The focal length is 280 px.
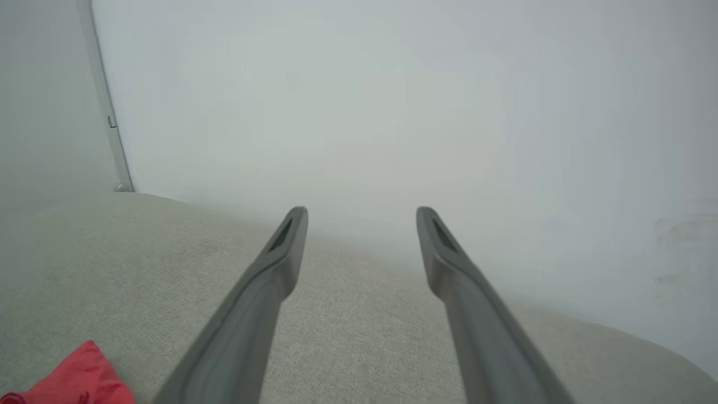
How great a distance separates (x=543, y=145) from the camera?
44.5cm

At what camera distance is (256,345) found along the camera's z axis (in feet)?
0.205

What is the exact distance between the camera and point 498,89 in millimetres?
444

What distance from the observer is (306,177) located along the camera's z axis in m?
0.637

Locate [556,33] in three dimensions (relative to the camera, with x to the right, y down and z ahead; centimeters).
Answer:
(29.4, -24.5, 39.3)

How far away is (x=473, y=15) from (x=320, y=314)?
495 millimetres

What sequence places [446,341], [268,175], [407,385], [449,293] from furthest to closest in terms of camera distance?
[268,175], [446,341], [407,385], [449,293]

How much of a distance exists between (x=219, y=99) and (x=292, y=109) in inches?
8.59

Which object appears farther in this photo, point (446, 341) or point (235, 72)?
point (235, 72)

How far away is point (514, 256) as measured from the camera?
20.49 inches

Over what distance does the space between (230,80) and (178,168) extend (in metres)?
0.352

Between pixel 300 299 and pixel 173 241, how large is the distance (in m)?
0.252

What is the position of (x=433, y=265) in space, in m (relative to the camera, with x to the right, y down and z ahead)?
(0.024, 0.021, 0.085)

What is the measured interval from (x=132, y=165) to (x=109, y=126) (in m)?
0.138

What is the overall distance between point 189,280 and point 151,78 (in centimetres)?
68.4

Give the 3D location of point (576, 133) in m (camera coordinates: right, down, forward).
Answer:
(0.346, -0.102, 0.422)

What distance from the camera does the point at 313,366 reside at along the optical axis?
26.2cm

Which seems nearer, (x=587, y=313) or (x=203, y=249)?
(x=203, y=249)

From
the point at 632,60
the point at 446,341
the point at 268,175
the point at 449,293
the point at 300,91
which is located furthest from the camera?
the point at 268,175

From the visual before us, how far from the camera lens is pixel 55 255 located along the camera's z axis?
0.369 m

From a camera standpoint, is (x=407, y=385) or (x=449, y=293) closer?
(x=449, y=293)

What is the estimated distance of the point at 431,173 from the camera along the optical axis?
0.526 meters

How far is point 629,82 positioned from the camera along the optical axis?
1.239ft
